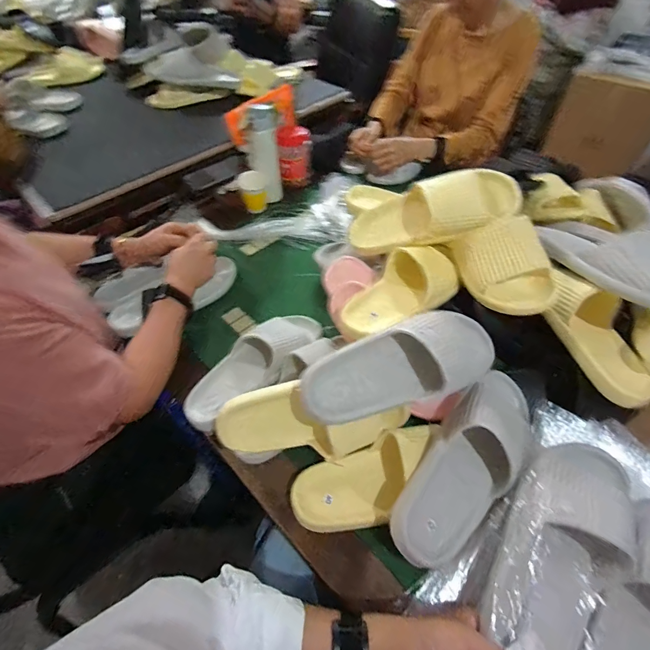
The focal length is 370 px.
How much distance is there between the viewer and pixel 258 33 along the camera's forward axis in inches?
55.50

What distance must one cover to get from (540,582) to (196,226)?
767 mm

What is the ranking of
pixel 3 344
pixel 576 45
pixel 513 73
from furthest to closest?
pixel 576 45 > pixel 513 73 > pixel 3 344

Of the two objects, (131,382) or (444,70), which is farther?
(444,70)

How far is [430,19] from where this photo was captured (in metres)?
1.02

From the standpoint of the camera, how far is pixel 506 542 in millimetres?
405

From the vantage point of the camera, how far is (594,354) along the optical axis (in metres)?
0.48

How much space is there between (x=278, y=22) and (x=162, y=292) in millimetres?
1456

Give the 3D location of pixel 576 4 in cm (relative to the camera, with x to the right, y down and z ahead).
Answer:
(111.2, -141.8, 163.3)

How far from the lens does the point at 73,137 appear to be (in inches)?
39.03

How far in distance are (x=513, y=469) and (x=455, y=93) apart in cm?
101.8

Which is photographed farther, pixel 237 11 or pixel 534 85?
pixel 534 85

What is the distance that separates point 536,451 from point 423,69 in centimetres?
108.7

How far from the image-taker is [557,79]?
5.630 ft

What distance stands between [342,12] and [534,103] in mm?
1047

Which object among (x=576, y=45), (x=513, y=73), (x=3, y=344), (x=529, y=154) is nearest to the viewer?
(x=3, y=344)

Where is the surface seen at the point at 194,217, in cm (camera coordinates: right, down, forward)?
(-33.9, -27.8, 95.5)

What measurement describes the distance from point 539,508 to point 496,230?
1.176 feet

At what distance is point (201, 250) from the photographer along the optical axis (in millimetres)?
681

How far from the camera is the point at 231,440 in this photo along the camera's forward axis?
20.22 inches

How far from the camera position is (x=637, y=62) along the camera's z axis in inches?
60.14

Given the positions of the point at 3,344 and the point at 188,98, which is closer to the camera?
the point at 3,344

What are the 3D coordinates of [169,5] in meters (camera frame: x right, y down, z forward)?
(-0.480, -0.985, 1.136)
